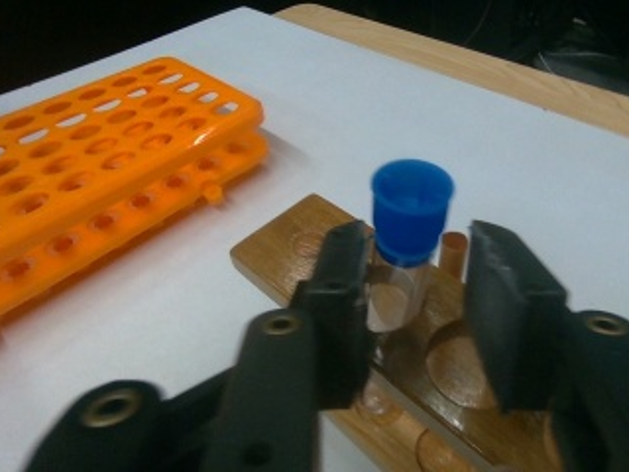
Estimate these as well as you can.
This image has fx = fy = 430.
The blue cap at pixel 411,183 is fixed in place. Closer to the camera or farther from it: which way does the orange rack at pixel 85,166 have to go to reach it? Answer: closer
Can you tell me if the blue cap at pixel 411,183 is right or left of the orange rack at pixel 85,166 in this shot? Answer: right
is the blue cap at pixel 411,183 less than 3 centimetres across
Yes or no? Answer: Yes.
